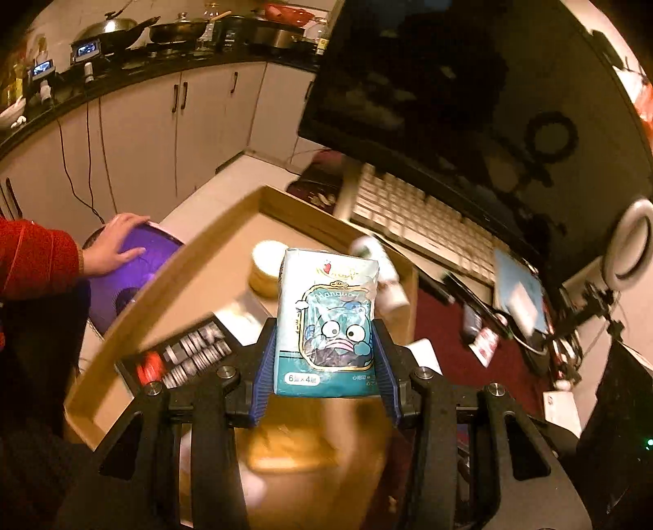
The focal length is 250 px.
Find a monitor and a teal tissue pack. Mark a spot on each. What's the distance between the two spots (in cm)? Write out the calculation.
Monitor: at (469, 102), depth ≈ 25.0 cm
Teal tissue pack: at (327, 322), depth ≈ 11.1 cm
Difference across the image ≈ 32.5 cm
Depth difference = 25.0 - 11.1 = 13.9 cm
Distance = √(difference across the image² + depth difference²) = √(32.5² + 13.9²) = 35.3 cm
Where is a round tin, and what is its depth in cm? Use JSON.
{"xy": [267, 269], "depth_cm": 19.8}
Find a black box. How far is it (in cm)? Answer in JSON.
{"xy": [188, 355], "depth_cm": 13.8}
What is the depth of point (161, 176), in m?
0.890
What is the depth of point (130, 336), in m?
0.140
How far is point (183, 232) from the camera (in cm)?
108.6
